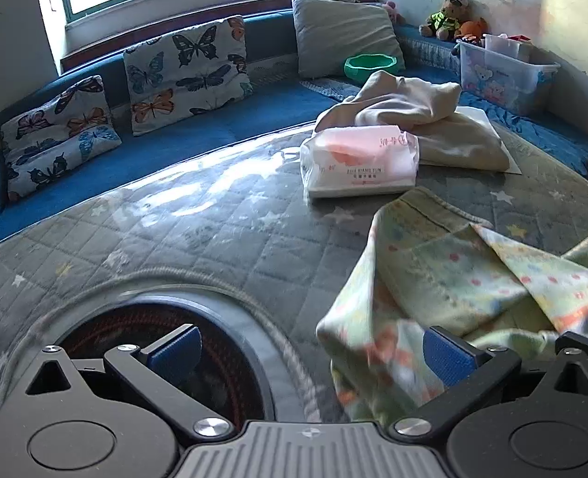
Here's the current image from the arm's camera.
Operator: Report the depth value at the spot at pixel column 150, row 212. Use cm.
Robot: The distance from the camera to the spot at pixel column 150, row 212 is 40.1 cm.
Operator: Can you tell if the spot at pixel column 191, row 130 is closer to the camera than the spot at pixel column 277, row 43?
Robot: yes
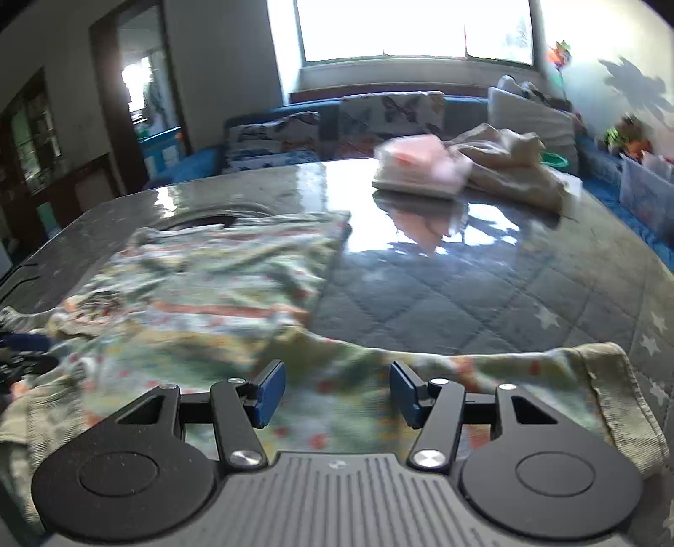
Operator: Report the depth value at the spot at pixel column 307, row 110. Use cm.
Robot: The distance from the camera to the spot at pixel column 307, row 110 is 169.8 cm.
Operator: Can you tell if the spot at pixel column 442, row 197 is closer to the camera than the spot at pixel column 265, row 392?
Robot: no
